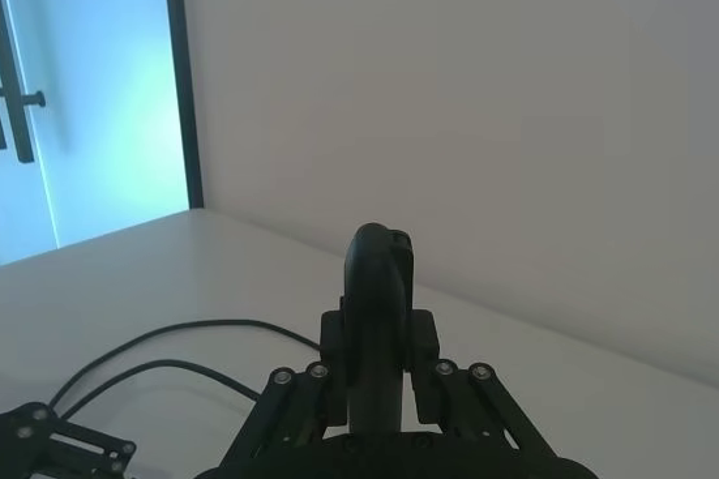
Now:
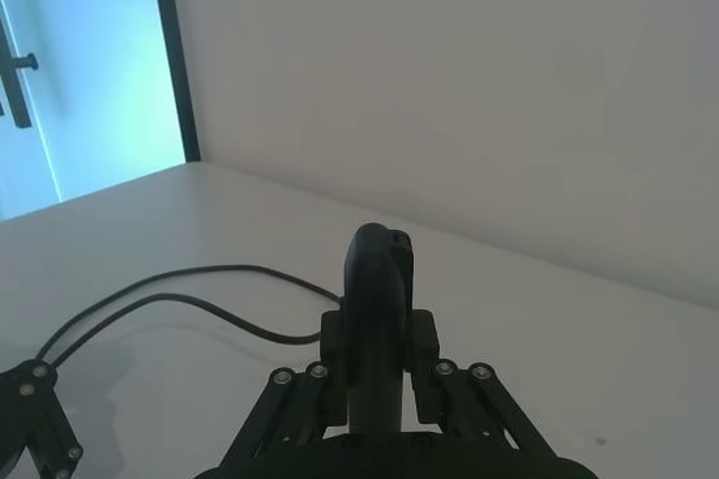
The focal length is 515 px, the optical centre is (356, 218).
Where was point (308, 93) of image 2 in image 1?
[313, 151]
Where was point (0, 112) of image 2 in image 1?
[3, 146]
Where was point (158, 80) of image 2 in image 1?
[165, 126]
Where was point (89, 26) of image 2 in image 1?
[100, 70]
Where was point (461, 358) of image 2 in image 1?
hidden
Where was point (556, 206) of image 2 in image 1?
[549, 275]
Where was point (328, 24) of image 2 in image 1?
[335, 88]
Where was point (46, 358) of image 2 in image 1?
[48, 412]
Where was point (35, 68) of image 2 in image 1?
[43, 105]
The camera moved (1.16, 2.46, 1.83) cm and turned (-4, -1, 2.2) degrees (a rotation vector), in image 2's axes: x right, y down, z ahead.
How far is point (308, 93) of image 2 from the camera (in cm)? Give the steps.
Match in image 1: (313, 151)
Lens distortion: small
Corrected for the turn = (313, 151) rotated by (4, 1, -2.2) degrees = (318, 116)
Shift in y = 116 - 93 = 23 px
Pixels from centre = 116 - 218 = -102 px
Depth = (focal length · move down - pixels from centre · move ahead) / shift = (515 · 2.46 - (-102) · 1.83) / 23 = (1266.9 - (-186.66)) / 23 = 1453.56 / 23 = 63.2 cm
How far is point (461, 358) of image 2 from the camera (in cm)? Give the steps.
Match in image 1: hidden, so can't triangulate
Estimated depth ≈ 37.7 cm
